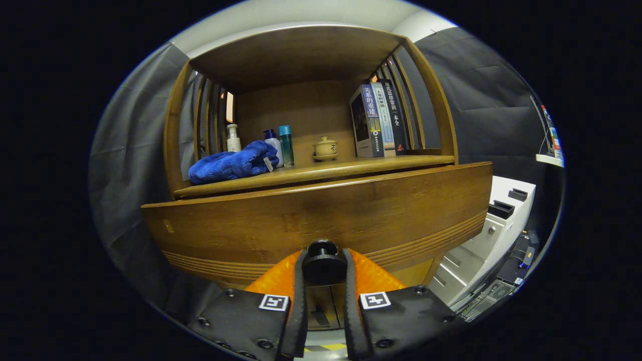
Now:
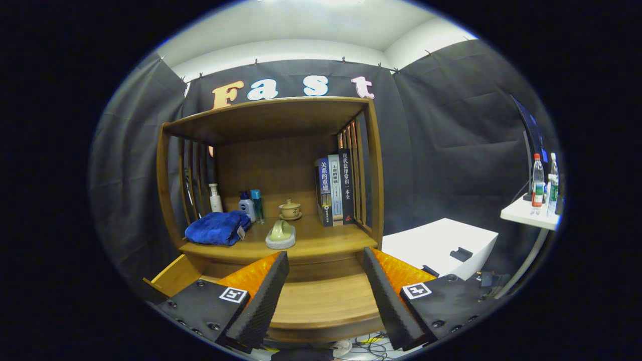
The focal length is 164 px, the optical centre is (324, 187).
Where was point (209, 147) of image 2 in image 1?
[229, 94]
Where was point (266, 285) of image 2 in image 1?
on the gripper
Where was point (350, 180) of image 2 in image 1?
[397, 106]
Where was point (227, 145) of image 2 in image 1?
[248, 92]
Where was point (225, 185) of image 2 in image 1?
[246, 131]
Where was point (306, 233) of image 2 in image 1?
[356, 161]
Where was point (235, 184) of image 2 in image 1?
[257, 130]
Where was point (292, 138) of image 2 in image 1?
[321, 81]
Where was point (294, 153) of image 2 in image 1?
[325, 94]
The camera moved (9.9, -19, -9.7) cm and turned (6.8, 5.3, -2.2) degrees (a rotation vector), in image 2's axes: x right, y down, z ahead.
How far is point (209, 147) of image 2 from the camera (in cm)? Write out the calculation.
In image 1: (229, 94)
Lens distortion: too large to triangulate
Depth by eye ≈ 58.6 cm
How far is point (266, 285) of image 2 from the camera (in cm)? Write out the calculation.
In image 1: it moves with the camera, so can't triangulate
Depth by eye ≈ 8.2 cm
